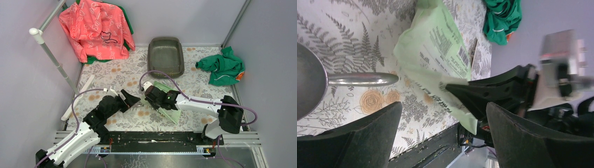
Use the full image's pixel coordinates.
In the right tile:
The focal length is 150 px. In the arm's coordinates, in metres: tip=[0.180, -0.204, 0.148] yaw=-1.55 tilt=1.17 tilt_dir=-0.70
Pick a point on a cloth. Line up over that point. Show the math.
Cloth: pixel (363, 35)
Where the gripper would land: (364, 91)
Error right in the picture ~ 0.003 m
Error up in the picture ~ 0.084 m
Picture right, in the arm's axes = (cos(yaw), sin(yaw)) = (cos(-1.55), sin(-1.55)) = (0.021, -1.000)
Picture up, in the arm's axes = (-sin(yaw), cos(yaw)) = (1.000, 0.021)
Move = error right * picture right + error up * picture up = 0.003 * (0.021, -1.000) + 0.084 * (1.000, 0.021) = (0.084, -0.001) m
New position = tip + move = (0.180, -0.204) + (0.084, -0.001) = (0.264, -0.205) m
Length of the move = sqrt(0.084**2 + (-0.001)**2) = 0.084 m
Lined up before the move (within 0.02 m)? 0.084 >= 0.02, so no
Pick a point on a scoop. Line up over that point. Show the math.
Scoop: pixel (355, 79)
Where the gripper would land: (364, 91)
Error right in the picture ~ -0.032 m
Error up in the picture ~ 0.022 m
Picture right, in the arm's axes = (cos(yaw), sin(yaw)) = (cos(-1.55), sin(-1.55)) = (0.021, -1.000)
Picture up, in the arm's axes = (-sin(yaw), cos(yaw)) = (1.000, 0.021)
Move = error right * picture right + error up * picture up = -0.032 * (0.021, -1.000) + 0.022 * (1.000, 0.021) = (0.021, 0.032) m
New position = tip + move = (0.180, -0.204) + (0.021, 0.032) = (0.201, -0.172) m
Length of the move = sqrt(0.021**2 + 0.032**2) = 0.038 m
Lined up before the move (within 0.02 m)? 0.038 >= 0.02, so no
